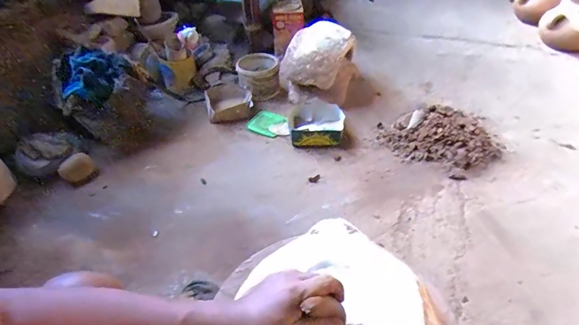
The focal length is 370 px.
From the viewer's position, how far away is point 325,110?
1.403m

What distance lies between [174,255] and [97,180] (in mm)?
384

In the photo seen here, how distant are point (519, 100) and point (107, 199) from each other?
1.836 meters

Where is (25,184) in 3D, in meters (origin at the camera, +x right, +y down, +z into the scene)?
(-0.820, 0.069, 1.159)

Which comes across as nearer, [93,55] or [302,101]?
[93,55]

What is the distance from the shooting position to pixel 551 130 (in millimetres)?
1405

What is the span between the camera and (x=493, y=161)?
4.165 ft

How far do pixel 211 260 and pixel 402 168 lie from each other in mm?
704

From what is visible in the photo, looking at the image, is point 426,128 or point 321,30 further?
point 321,30

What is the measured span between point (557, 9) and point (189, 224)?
196.6 centimetres

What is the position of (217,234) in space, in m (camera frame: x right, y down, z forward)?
(-0.230, 0.230, 1.189)

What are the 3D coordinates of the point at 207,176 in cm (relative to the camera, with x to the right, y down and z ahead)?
(-31.4, 5.2, 142.2)

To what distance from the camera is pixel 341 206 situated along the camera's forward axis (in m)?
1.159

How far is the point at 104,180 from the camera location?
127.7 cm

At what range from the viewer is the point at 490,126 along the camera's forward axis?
139.5 centimetres

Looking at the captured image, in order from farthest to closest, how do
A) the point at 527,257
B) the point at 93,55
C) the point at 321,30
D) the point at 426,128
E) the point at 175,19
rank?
the point at 175,19 → the point at 321,30 → the point at 426,128 → the point at 93,55 → the point at 527,257

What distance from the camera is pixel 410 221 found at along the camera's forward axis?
1.101 metres

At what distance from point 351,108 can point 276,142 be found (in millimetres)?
356

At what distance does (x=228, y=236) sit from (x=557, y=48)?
1.907 meters

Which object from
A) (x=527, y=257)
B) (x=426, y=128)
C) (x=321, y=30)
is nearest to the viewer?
(x=527, y=257)

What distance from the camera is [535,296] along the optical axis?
0.928 metres

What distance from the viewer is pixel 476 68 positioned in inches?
75.67

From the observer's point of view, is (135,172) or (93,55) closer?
(93,55)
